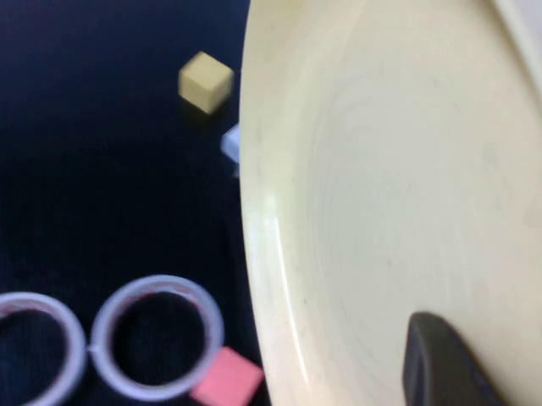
Prompt: With the gripper opened to 0.07 m, will the yellow cube fit between the fingers?
A) No
B) Yes
Response: B

Prompt: Which is the closer of the two, the tape roll at [132, 292] or the yellow cube?
A) the tape roll
B) the yellow cube
Response: A

